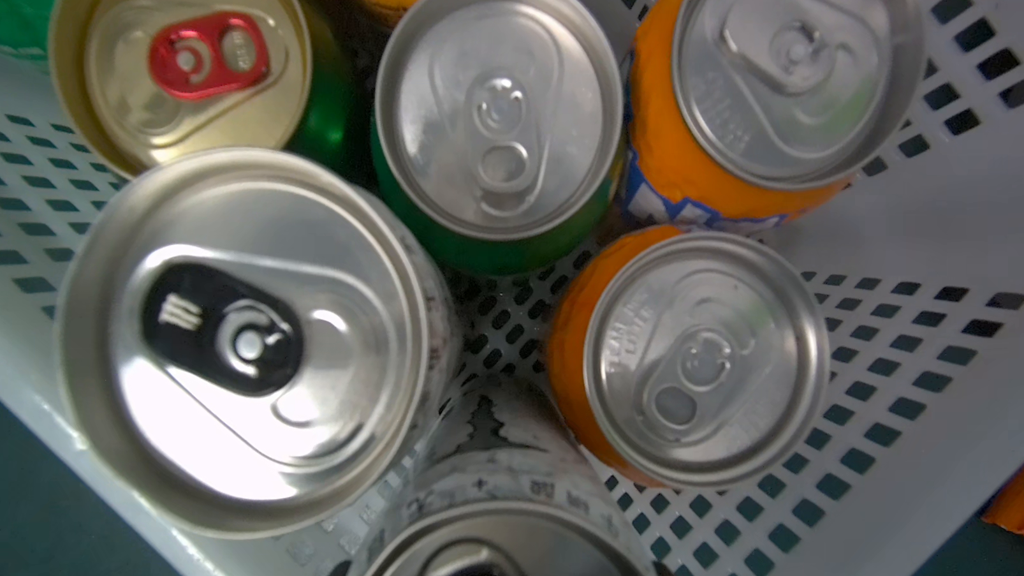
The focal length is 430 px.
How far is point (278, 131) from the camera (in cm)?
9.6
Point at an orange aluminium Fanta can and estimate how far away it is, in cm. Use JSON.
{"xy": [688, 349], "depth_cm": 9.8}
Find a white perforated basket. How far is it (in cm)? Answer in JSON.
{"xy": [968, 166], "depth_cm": 14.4}
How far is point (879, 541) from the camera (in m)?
0.114
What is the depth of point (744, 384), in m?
0.099
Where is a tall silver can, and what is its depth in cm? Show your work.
Location: (258, 344)
Opposite edges: (115, 197), (380, 476)
Apparent size = sqrt((380 - 115)^2 + (476 - 197)^2) = 385 px
True size: about 5.5 cm
Distance = focal length * true size / apparent size = 430 * 5.5 / 385 = 6.1 cm
